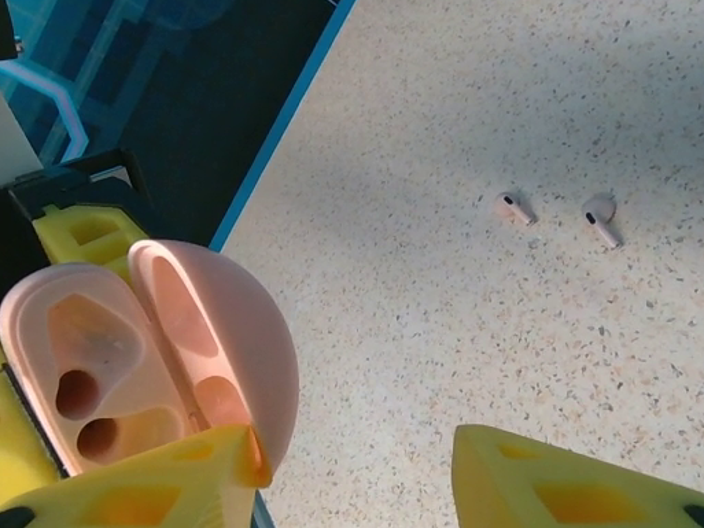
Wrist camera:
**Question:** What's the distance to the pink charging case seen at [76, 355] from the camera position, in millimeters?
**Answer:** 91 mm or so.

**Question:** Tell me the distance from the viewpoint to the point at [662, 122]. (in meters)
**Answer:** About 0.293 m.

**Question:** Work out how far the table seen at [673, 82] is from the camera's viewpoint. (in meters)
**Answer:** Approximately 0.297 m.

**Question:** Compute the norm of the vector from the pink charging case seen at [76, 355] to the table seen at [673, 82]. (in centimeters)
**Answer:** 32.7 cm or so.

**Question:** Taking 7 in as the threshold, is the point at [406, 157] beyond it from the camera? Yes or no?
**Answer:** Yes.

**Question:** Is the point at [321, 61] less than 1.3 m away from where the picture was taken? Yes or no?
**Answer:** Yes.

